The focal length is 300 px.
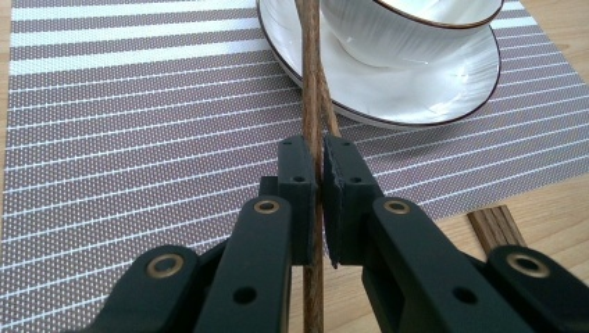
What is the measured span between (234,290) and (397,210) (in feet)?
0.147

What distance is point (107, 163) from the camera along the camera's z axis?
16.7 cm

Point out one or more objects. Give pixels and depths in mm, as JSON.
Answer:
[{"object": "chopsticks", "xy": [313, 89], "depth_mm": 114}, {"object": "placemat", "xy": [139, 139], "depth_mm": 176}, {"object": "saucer", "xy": [388, 89], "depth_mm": 219}]

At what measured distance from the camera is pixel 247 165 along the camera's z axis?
0.597 ft

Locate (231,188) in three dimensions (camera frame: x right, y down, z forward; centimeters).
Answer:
(-3.7, 1.2, 17.4)

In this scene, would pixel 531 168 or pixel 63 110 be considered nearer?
pixel 63 110

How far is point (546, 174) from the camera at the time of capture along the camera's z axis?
0.224 m

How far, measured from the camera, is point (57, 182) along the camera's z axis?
158 millimetres

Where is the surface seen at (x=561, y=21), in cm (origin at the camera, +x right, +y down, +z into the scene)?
(28.0, -15.2, 31.5)

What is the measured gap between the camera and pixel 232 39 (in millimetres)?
221

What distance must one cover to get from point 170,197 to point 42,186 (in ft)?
0.211

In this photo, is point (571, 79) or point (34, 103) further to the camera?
point (571, 79)

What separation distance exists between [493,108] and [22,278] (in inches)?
12.61

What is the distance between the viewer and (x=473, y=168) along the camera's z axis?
213mm

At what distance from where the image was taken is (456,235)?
0.190 metres

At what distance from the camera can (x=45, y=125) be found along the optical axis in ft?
0.555

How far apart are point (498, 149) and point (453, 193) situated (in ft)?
0.199
